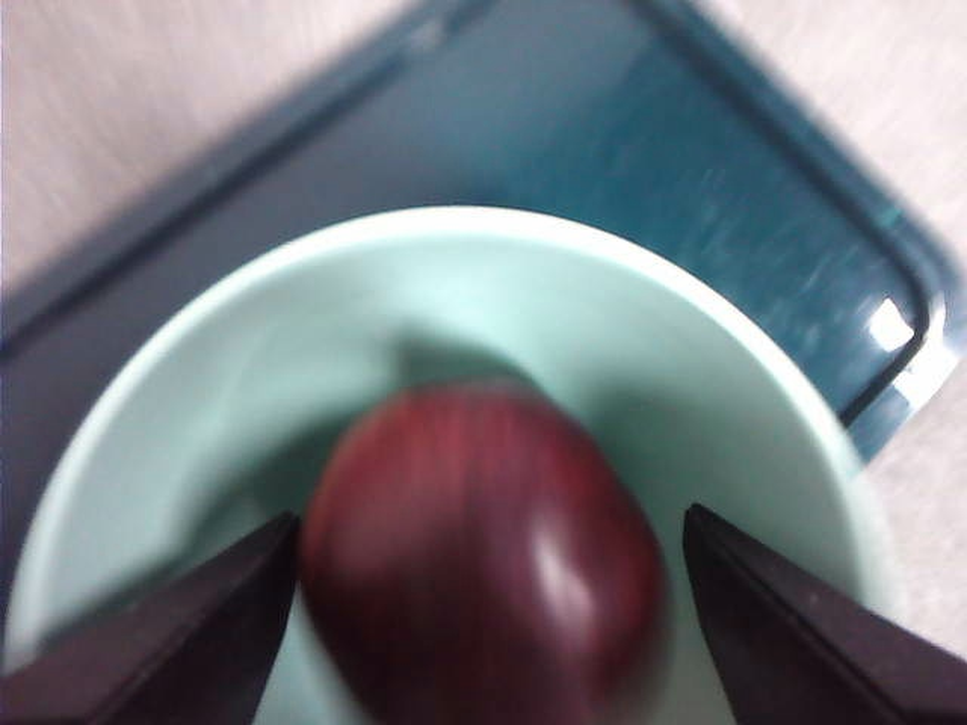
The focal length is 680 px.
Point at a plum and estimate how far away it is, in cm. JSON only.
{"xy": [484, 561], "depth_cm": 9.6}
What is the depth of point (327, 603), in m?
0.103
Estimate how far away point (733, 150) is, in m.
0.182
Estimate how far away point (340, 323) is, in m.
0.129
